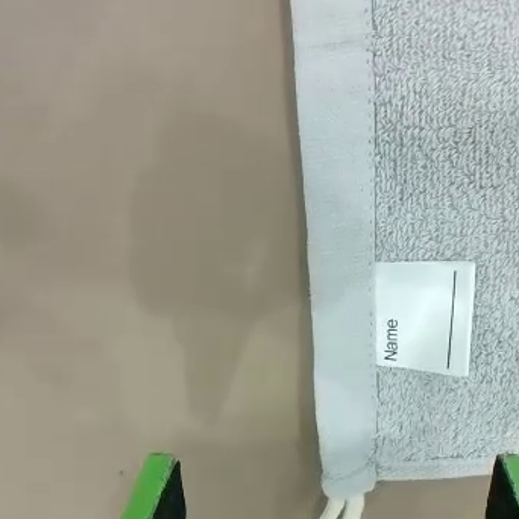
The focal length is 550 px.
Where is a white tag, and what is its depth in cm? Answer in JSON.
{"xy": [424, 298], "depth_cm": 14.7}
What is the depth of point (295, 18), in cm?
11.6
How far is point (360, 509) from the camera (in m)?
0.178
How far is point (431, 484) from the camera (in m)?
0.175
